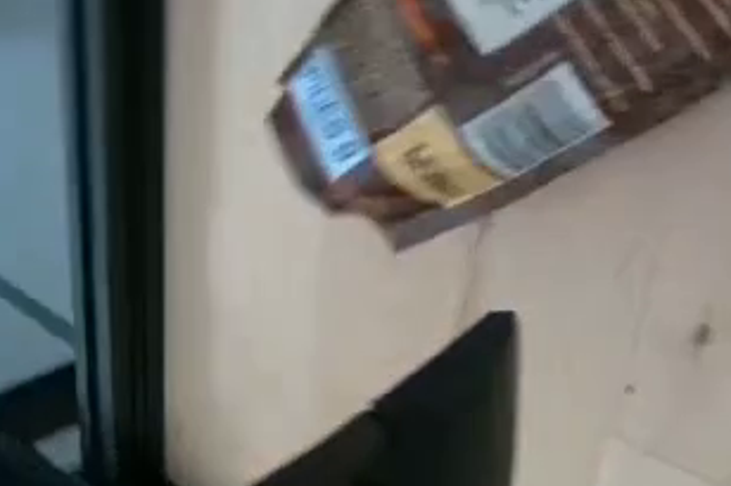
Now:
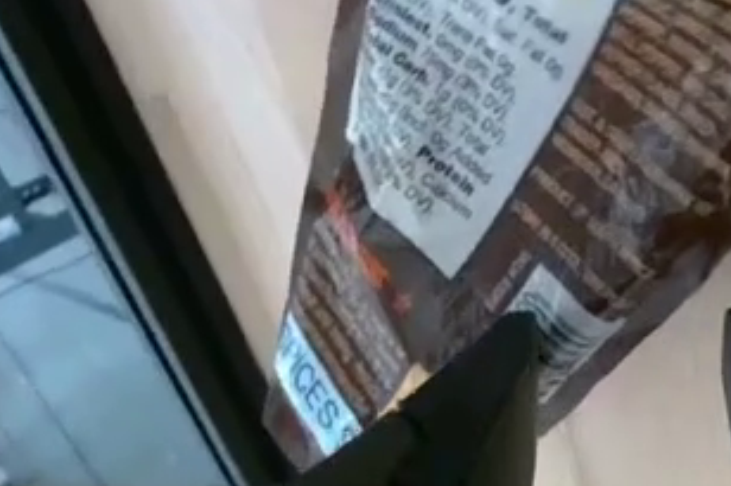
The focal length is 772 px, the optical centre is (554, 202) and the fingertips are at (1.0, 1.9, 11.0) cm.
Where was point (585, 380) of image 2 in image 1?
[560, 163]
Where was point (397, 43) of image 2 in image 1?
out of view
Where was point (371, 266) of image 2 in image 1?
[420, 26]
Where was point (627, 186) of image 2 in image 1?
[653, 26]
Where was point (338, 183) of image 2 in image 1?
out of view
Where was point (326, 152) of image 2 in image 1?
out of view
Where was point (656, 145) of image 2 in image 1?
[685, 5]
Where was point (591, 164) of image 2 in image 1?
[630, 6]
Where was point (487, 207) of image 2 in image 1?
[534, 13]
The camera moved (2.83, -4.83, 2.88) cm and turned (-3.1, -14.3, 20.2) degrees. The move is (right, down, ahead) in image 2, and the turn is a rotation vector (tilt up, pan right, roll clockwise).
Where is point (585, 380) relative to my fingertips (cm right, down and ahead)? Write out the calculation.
Match in image 1: (560, 163)
Lens distortion: small
Corrected for the turn = (560, 163) rotated by (3.1, 14.3, -20.2) degrees = (731, 86)
Disparity in y = 86 - 380 = -294 px
Pixels from centre = 86 - 202 = -116 px
Depth = (focal length * move down - pixels from centre * move ahead) / disparity = (772 * (-4.83) - (-116) * 2.88) / (-294) = (-3728.76 - (-334.08)) / (-294) = -3394.68 / (-294) = 11.5 cm
Right of the camera = (x - centre x) * depth / focal length = (585 - 554) * 11.5 / 772 = 0.5 cm
Down from the camera = (y - centre y) * depth / focal length = (380 - 202) * 11.5 / 772 = 2.7 cm
From the fingertips = (right, down, depth) - fingertips = (0.5, 2.7, 11.5) - (1.0, 1.9, 11.0) = (-0.5, 0.8, 0.5) cm
Would closing now pinch that exact spot? yes
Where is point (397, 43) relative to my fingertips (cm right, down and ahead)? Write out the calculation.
Match in image 1: out of view, so can't triangulate
Depth by eye: about 12.1 cm
Right of the camera = (x - centre x) * depth / focal length = (397 - 554) * 12.1 / 772 = -2.5 cm
Down from the camera = (y - centre y) * depth / focal length = (43 - 202) * 12.1 / 772 = -2.5 cm
From the fingertips = (right, down, depth) - fingertips = (-2.5, -2.5, 12.1) - (1.0, 1.9, 11.0) = (-3.5, -4.4, 1.1) cm
Would closing now pinch that exact spot? no
